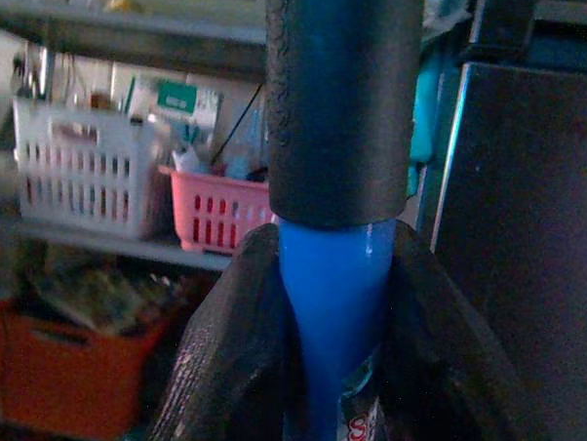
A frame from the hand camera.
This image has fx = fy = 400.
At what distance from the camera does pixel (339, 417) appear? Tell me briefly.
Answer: 7.4cm from the camera.
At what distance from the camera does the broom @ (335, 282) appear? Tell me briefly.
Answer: 6.5cm from the camera.
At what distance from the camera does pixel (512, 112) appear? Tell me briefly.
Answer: 33.7cm from the camera.
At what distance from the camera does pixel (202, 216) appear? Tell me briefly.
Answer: 62.8cm from the camera.
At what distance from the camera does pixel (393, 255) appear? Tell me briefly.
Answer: 7.6cm from the camera.
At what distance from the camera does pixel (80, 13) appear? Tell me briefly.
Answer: 61.5cm from the camera.
